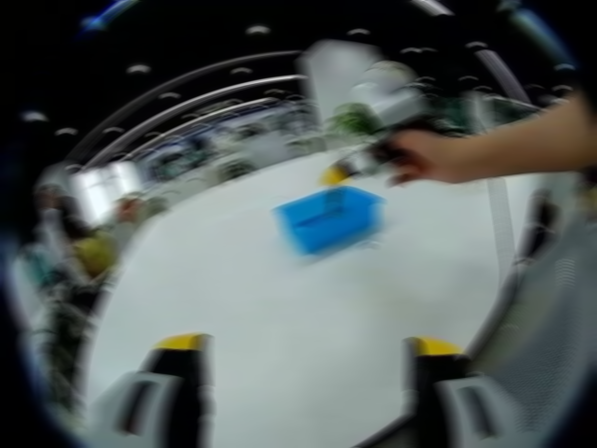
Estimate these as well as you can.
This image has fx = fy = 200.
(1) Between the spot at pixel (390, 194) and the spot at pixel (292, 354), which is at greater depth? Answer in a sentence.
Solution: Measured from the camera, the farther of the spot at pixel (390, 194) and the spot at pixel (292, 354) is the spot at pixel (390, 194).
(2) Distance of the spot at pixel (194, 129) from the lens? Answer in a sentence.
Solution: The spot at pixel (194, 129) is at a depth of 374.2 cm.
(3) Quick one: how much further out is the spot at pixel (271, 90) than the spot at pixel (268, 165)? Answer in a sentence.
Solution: The distance from the camera to the spot at pixel (271, 90) exceeds that to the spot at pixel (268, 165) by 203.5 cm.
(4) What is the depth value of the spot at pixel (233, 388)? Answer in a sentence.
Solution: The spot at pixel (233, 388) is at a depth of 16.0 cm.
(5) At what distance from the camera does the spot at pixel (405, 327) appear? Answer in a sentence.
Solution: The picture puts the spot at pixel (405, 327) at a depth of 18.6 cm.
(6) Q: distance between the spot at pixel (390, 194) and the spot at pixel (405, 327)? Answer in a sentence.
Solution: Between the spot at pixel (390, 194) and the spot at pixel (405, 327), the distance is 37.3 cm.
